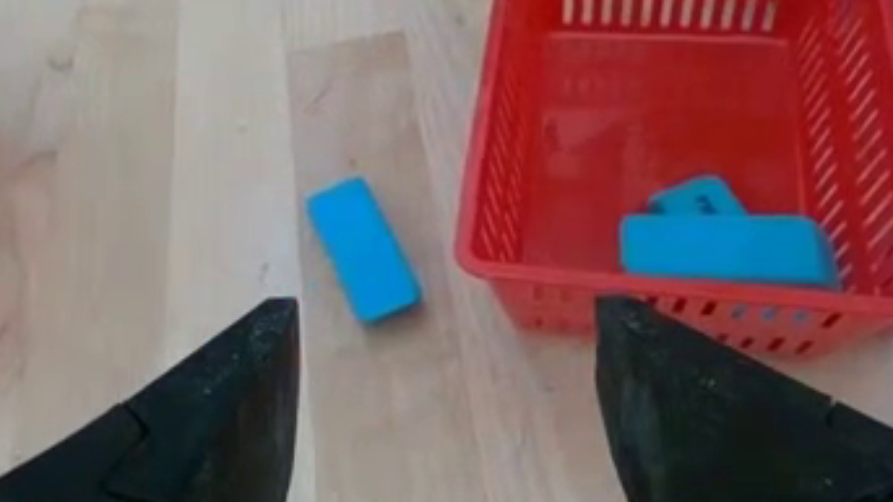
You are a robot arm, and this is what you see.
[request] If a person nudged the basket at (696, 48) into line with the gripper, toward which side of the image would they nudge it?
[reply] left
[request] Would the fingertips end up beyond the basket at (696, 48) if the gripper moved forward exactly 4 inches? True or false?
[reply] false
